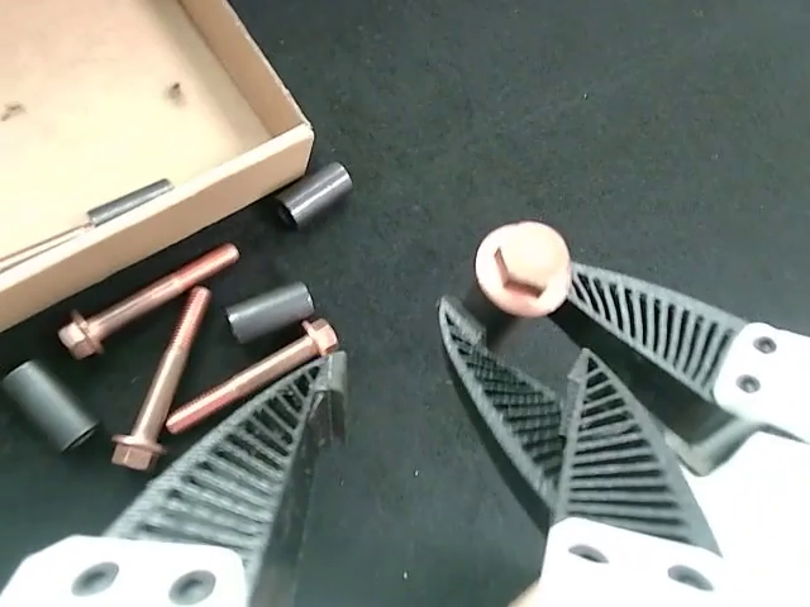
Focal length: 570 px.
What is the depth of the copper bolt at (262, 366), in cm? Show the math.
True size ≈ 6.7 cm
Endpoints: (168, 417), (332, 329)
Apparent size = √((332 - 168)² + (417 - 329)²) = 186 px
Depth = focal length · true size / apparent size = 570 · 6.7 / 186 = 20.5 cm
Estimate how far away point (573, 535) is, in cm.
7.9
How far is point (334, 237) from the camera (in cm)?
24.0
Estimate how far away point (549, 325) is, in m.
0.253
